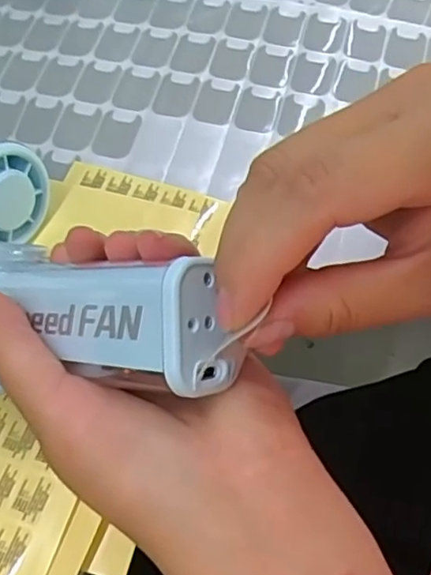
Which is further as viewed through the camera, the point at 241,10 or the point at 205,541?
the point at 241,10

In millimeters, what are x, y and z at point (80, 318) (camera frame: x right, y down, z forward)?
(-43, 10, 193)

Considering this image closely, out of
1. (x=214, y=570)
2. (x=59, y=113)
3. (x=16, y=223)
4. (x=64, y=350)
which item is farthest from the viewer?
(x=59, y=113)

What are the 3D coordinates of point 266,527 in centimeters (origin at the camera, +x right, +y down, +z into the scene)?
(1.3, 6.2, 15.8)

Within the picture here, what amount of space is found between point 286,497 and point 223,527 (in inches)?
0.76

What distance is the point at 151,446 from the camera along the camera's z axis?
166 millimetres

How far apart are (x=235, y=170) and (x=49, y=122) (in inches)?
4.87

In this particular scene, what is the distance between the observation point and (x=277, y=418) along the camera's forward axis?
177mm

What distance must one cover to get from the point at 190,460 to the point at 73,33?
345mm

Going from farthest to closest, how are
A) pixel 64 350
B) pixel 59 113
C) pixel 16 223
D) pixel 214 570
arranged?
1. pixel 59 113
2. pixel 16 223
3. pixel 64 350
4. pixel 214 570

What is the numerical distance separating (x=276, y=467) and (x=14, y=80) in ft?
1.084

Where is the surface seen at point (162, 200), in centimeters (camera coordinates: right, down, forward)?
(-3.0, -4.9, 34.1)

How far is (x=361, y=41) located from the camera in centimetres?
39.8

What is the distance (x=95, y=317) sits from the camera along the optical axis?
188mm

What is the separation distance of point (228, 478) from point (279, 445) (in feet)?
0.059

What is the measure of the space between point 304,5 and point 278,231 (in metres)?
0.322

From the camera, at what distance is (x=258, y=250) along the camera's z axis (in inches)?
5.80

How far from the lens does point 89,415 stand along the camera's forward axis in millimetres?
176

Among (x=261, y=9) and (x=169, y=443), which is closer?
(x=169, y=443)

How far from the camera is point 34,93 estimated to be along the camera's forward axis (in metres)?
0.389

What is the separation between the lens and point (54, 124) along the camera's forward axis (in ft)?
1.231

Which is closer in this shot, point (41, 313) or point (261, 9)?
point (41, 313)

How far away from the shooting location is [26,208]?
32.2 cm
